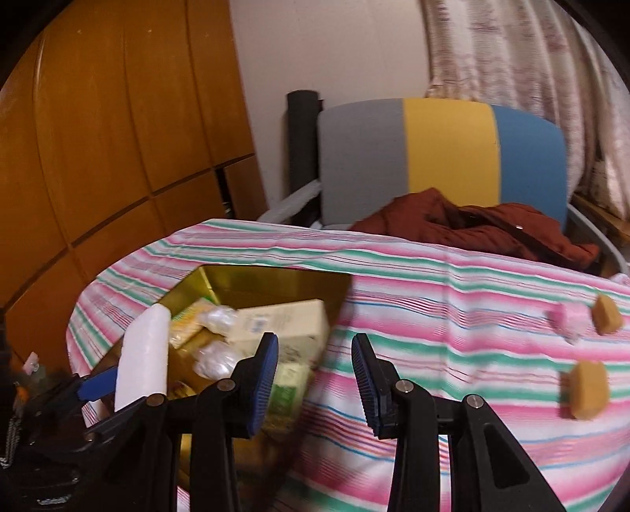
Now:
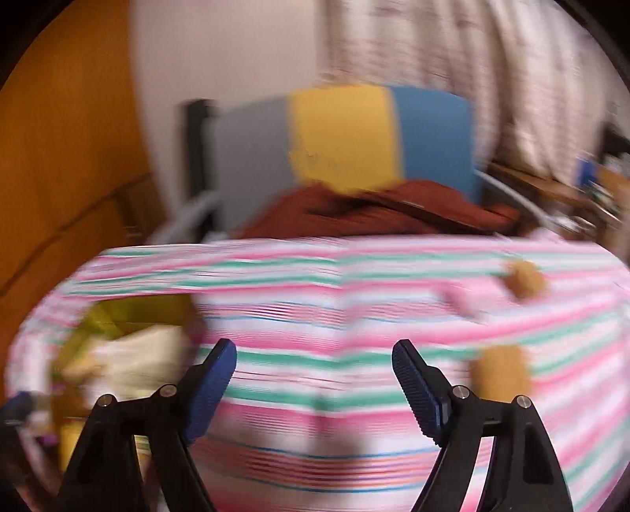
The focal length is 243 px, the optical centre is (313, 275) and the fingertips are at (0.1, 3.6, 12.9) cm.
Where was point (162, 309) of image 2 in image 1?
[282, 284]
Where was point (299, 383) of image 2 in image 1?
[435, 372]
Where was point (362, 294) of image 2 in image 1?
[484, 302]
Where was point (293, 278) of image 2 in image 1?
[424, 277]
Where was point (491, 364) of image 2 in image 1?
[580, 380]
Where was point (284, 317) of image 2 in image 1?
[415, 310]
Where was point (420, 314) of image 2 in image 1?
[530, 327]
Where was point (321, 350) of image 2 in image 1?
[451, 345]
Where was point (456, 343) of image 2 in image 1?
[557, 357]
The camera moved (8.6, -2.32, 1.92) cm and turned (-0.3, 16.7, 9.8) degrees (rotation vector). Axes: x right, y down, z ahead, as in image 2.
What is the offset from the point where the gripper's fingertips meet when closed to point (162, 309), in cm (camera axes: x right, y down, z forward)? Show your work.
In image 1: (282, 284)
Lens distortion: too large to triangulate
Depth by eye ~ 28.7 cm
Right of the camera ~ -20.9 cm
Down from the camera ~ 4.7 cm
Offset = (right, down, depth) - fingertips = (-20.9, 4.7, 28.7) - (0.1, 3.6, 12.9) = (-21.0, 1.1, 15.8) cm
If I closed now, would that point be between the fingertips? no
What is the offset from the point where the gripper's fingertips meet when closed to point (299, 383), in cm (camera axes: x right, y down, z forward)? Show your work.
In image 1: (435, 372)
Lens distortion: too large to triangulate
Depth by eye ~ 21.0 cm
Right of the camera ~ -1.2 cm
Down from the camera ~ 10.1 cm
Offset = (right, down, depth) - fingertips = (-1.2, 10.1, 21.0) - (0.1, 3.6, 12.9) = (-1.3, 6.5, 8.1) cm
If I closed now, would that point be between the fingertips? no
